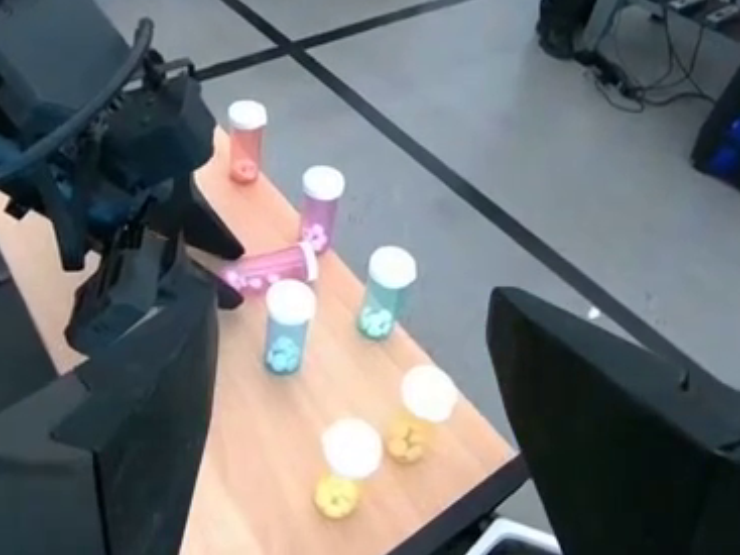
[request] How far from the tips of my gripper is the white cap at pixel x=351, y=438? Answer in a sentence.
[reply] That's about 21.5 centimetres.
[request] Is the pink medicine bottle at pixel x=249, y=116 at a distance of less than 23 centimetres from the tips of the gripper fingers? Answer yes or no.
[reply] no
